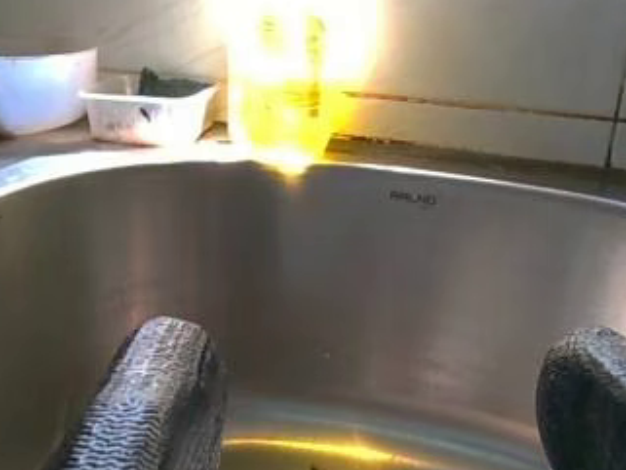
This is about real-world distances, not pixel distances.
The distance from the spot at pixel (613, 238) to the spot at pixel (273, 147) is 22cm.
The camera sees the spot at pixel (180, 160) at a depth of 52cm.
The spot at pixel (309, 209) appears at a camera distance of 53cm.
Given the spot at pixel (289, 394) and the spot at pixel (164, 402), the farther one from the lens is the spot at pixel (289, 394).
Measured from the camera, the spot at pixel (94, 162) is 50cm away.
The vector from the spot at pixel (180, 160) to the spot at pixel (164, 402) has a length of 45cm.
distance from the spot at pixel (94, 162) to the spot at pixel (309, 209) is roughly 14cm
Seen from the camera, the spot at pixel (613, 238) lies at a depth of 46cm.
